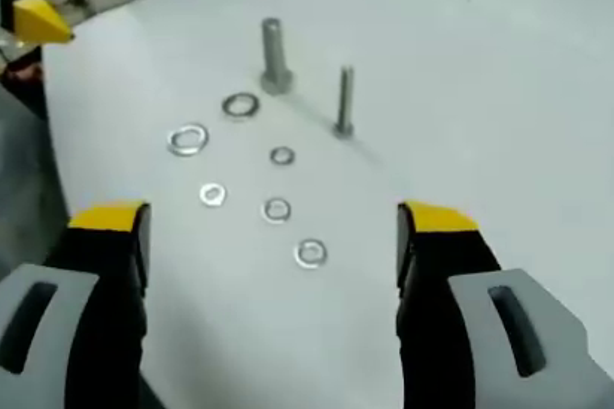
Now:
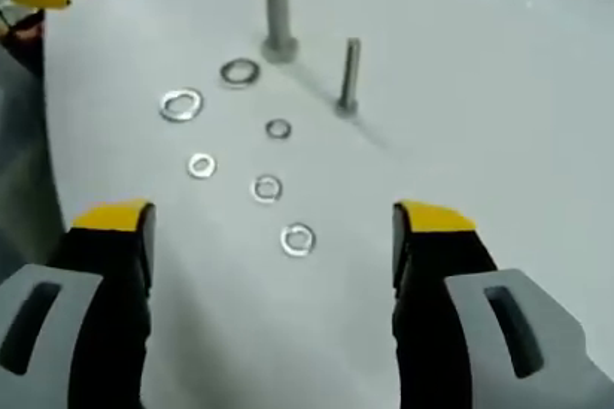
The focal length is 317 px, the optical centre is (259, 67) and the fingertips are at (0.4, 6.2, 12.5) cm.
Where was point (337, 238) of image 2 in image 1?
[346, 250]
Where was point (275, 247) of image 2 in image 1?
[288, 262]
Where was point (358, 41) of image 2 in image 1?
[352, 68]
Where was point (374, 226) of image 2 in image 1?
[378, 236]
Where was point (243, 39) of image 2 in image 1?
[241, 74]
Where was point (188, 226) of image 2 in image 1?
[202, 250]
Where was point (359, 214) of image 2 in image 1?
[365, 226]
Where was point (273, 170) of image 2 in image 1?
[281, 194]
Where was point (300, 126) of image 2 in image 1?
[302, 151]
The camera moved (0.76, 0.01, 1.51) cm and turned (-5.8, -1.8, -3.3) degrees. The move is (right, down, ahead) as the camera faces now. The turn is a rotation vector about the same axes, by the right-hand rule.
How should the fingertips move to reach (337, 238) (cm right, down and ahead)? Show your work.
In image 1: (346, 250)
Lens distortion: too large to triangulate
Estimated depth ≈ 14.8 cm
Right of the camera ≈ 4.1 cm
Down from the camera ≈ 9.1 cm
From the fingertips = (right, down, depth) - fingertips = (4.1, 9.1, 14.8) - (0.4, 6.2, 12.5) = (3.7, 2.9, 2.3) cm
Is that point where the fingertips would close? no
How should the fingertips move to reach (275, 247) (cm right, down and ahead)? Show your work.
In image 1: (288, 262)
Lens distortion: too large to triangulate
Estimated depth ≈ 14.8 cm
Right of the camera ≈ 0.8 cm
Down from the camera ≈ 9.5 cm
From the fingertips = (right, down, depth) - fingertips = (0.8, 9.5, 14.8) - (0.4, 6.2, 12.5) = (0.4, 3.3, 2.3) cm
Is that point where the fingertips would close? no
